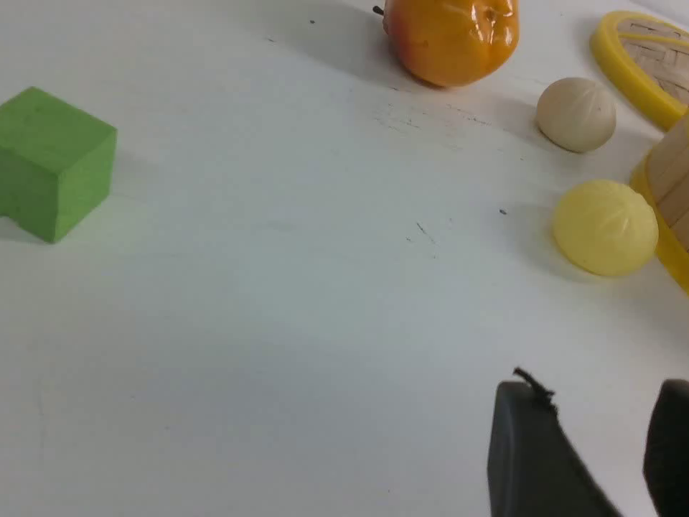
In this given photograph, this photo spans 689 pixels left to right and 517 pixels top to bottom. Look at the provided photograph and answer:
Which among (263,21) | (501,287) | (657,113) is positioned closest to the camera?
(501,287)

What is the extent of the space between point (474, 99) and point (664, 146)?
12.3 centimetres

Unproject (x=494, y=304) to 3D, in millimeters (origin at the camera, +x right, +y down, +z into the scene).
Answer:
(68, 21, 293)

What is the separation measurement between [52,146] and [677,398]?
188 mm

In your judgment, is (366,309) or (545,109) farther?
(545,109)

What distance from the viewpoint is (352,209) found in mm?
300

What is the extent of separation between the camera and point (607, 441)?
0.264 m

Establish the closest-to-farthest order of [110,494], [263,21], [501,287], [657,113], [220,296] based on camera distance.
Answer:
[110,494], [220,296], [501,287], [263,21], [657,113]

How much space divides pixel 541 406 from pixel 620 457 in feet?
0.605

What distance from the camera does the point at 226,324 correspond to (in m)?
0.231

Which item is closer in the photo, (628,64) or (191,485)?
(191,485)

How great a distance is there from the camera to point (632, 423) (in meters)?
0.276

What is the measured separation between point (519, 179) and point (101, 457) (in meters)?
0.276

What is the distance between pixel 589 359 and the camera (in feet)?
0.963

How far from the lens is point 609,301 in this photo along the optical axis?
1.079 ft

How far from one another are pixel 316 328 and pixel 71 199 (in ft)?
0.318

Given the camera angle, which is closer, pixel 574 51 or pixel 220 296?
pixel 220 296

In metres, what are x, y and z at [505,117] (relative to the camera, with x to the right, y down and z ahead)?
(0.104, -0.091, 0.422)

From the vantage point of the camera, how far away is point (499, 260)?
12.47 inches

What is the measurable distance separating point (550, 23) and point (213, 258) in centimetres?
45.3

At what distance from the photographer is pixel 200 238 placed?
253mm

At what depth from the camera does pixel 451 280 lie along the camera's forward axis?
293 mm

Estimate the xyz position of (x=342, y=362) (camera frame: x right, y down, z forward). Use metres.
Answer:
(-0.001, 0.038, 0.239)
